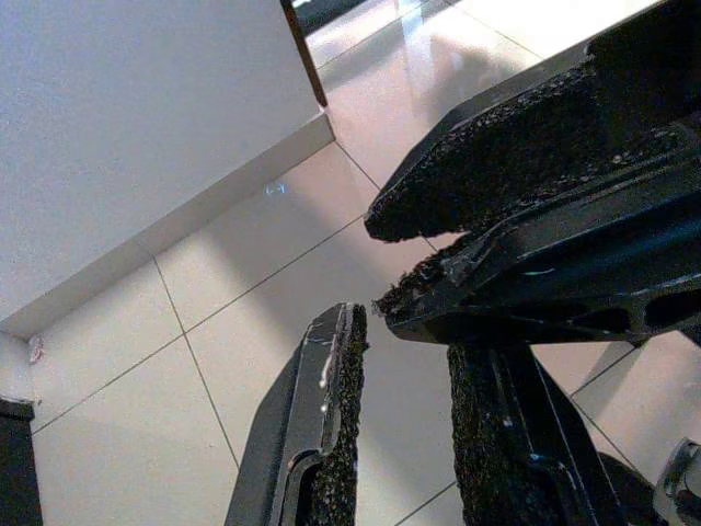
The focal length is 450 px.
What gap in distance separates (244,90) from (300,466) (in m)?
0.98

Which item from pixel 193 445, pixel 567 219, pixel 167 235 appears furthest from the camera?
pixel 167 235

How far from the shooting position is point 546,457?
0.07 metres

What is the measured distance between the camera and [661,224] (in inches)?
2.54

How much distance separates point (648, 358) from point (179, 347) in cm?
89.9

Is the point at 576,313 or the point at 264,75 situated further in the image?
the point at 264,75

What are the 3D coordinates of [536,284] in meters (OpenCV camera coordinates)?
(0.031, 0.004, 0.074)

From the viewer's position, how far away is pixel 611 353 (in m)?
0.76

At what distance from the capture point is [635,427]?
696 mm

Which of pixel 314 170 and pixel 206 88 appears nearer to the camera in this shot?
pixel 206 88

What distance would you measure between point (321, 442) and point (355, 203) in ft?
3.18

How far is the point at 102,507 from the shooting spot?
2.737 ft

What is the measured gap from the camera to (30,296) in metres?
0.97

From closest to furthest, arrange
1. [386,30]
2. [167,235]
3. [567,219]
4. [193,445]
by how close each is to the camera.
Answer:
[567,219]
[193,445]
[167,235]
[386,30]

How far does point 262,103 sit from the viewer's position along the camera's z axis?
3.196 feet

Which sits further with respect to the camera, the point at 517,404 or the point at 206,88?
the point at 206,88

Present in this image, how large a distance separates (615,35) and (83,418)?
1.10 meters

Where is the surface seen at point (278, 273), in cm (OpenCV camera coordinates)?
(-16.0, 2.9, 98.7)

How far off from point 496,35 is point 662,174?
1.30 meters

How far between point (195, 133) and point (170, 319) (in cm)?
41.2

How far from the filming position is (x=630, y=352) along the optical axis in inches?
29.47

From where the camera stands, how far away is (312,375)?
0.08m

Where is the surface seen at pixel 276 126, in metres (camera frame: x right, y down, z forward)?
(-0.173, -0.311, 1.031)
